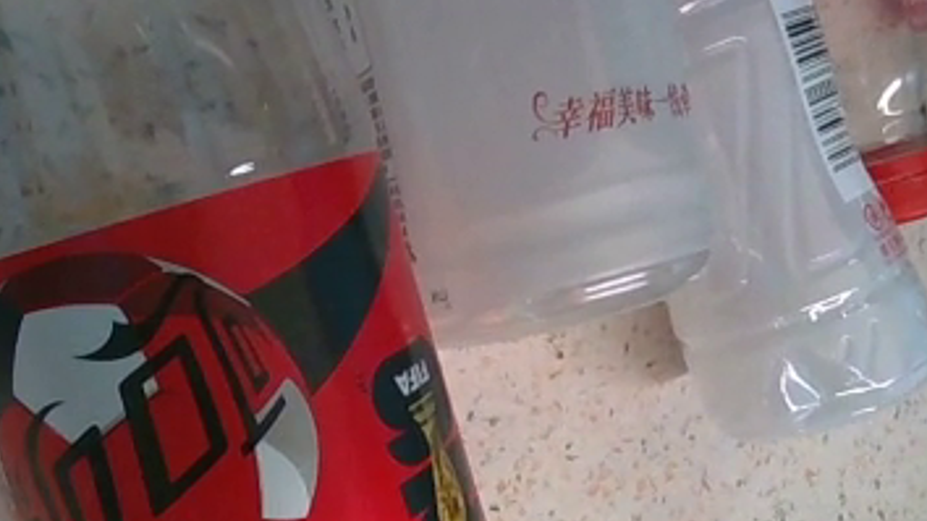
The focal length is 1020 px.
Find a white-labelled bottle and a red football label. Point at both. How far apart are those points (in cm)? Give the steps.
White-labelled bottle: at (805, 325), depth ≈ 21.3 cm
Red football label: at (208, 378), depth ≈ 12.8 cm
Difference across the image ≈ 10.6 cm
Depth difference = 21.3 - 12.8 = 8.5 cm
Total distance = √(difference across the image² + depth difference²) = √(10.6² + 8.5²) = 13.6 cm
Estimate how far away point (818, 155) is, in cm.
21.1
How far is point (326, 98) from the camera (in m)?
0.190
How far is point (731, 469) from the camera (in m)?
0.280
